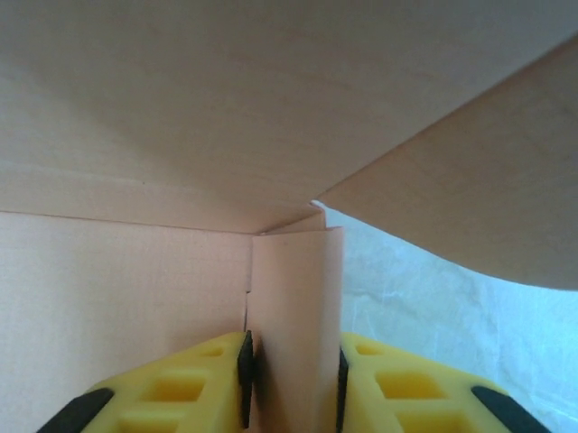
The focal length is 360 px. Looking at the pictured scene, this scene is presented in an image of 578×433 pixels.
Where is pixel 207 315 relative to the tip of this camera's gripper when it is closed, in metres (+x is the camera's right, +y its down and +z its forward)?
(-0.023, -0.008, 0.006)

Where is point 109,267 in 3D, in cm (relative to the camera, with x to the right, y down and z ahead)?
(-4.5, 1.3, 9.0)

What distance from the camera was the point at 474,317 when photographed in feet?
0.458

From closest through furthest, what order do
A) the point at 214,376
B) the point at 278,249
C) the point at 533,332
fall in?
the point at 214,376, the point at 278,249, the point at 533,332

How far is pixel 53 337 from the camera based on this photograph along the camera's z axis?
85mm

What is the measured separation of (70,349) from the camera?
3.41 inches

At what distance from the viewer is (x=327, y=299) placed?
6.9cm

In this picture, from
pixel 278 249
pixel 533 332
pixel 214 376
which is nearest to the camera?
pixel 214 376

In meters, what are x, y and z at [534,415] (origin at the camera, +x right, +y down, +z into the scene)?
(0.106, 0.084, 0.150)

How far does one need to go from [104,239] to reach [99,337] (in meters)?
0.025

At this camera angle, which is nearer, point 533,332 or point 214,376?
point 214,376

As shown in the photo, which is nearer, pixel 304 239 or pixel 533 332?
pixel 304 239

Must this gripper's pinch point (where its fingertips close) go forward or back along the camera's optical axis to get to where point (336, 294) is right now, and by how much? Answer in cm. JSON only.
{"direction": "back", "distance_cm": 2.3}

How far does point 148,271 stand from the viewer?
9.3cm

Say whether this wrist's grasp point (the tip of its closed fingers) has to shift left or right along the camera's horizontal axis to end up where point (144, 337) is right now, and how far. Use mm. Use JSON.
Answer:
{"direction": "left", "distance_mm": 38}

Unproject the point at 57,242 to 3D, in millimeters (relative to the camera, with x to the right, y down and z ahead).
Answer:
(-56, 6, 87)

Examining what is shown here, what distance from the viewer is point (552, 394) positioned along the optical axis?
0.155 meters

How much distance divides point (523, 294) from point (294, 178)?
0.137m

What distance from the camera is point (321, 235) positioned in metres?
0.070

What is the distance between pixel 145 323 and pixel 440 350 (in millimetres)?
105

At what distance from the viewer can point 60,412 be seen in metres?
0.057

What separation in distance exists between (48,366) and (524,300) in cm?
17.4

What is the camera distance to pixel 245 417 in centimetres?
8.8

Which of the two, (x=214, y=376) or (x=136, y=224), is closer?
(x=214, y=376)

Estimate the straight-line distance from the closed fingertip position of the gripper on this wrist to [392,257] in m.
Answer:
0.053

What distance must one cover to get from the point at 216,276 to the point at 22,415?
55 millimetres

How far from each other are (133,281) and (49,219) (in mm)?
25
